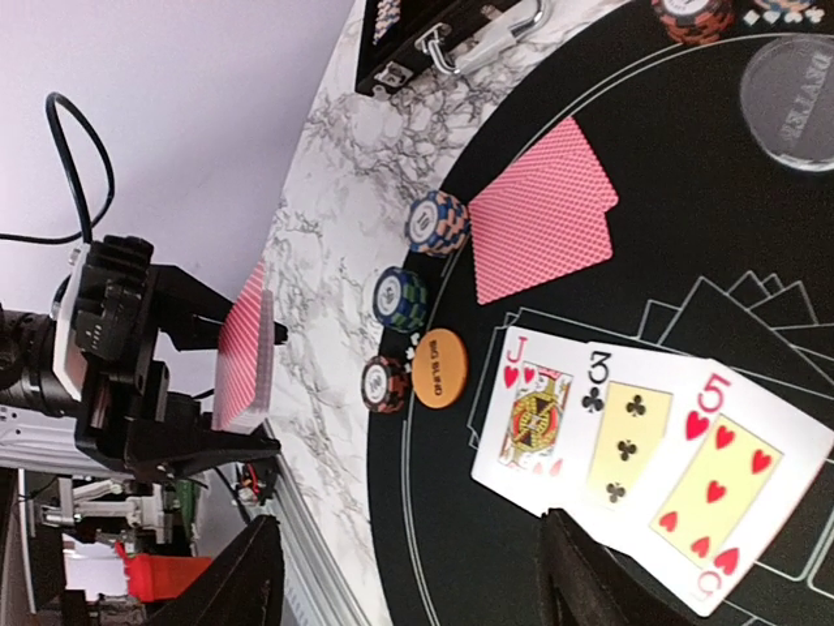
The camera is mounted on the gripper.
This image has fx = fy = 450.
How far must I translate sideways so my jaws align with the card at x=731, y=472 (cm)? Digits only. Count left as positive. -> -12.2
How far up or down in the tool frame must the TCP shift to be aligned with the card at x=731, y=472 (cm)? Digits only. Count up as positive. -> -2.6
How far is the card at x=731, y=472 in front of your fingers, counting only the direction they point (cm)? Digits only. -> 3.0
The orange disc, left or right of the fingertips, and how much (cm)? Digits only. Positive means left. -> -2.1
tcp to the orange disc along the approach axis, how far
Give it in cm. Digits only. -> 16.8
